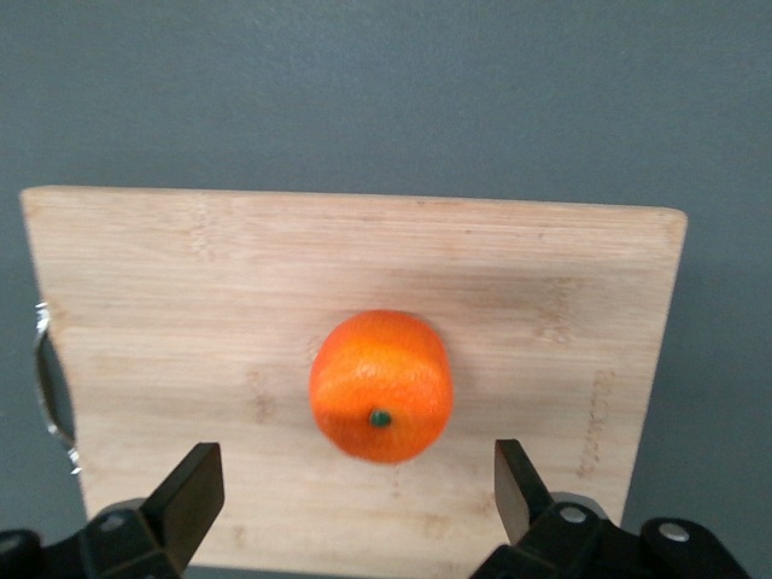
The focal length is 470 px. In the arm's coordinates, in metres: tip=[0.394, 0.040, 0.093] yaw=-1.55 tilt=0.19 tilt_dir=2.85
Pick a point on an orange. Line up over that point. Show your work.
Orange: at (381, 382)
Spot straight below the gripper: (370, 416)
Gap right in the image ≈ 0.004 m
Gap up in the image ≈ 0.017 m
Image right, in the arm's axes = (cos(yaw), sin(yaw)) = (cos(-1.55), sin(-1.55)) = (0.021, -1.000)
Image up, in the arm's axes = (-sin(yaw), cos(yaw)) = (1.000, 0.021)
Move = gap right * image right + gap up * image up = 0.004 * (0.021, -1.000) + 0.017 * (1.000, 0.021) = (0.017, -0.004) m
Goal = tip + move = (0.394, 0.040) + (0.017, -0.004) = (0.411, 0.036) m
Length of the move = sqrt(0.017^2 + (-0.004)^2) = 0.017 m
Lined up before moving (within 0.02 m)? 0.017 < 0.02, so yes
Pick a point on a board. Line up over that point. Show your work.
Board: at (197, 302)
Spot straight below the gripper: (370, 416)
Gap right in the image ≈ -0.097 m
Gap up in the image ≈ 0.036 m
Image right, in the arm's axes = (cos(yaw), sin(yaw)) = (cos(-1.55), sin(-1.55)) = (0.021, -1.000)
Image up, in the arm's axes = (-sin(yaw), cos(yaw)) = (1.000, 0.021)
Move = gap right * image right + gap up * image up = -0.097 * (0.021, -1.000) + 0.036 * (1.000, 0.021) = (0.034, 0.098) m
Goal = tip + move = (0.394, 0.040) + (0.034, 0.098) = (0.428, 0.138) m
Length of the move = sqrt(0.034^2 + 0.098^2) = 0.104 m
Lined up before moving (within 0.02 m)? 0.104 >= 0.02, so no
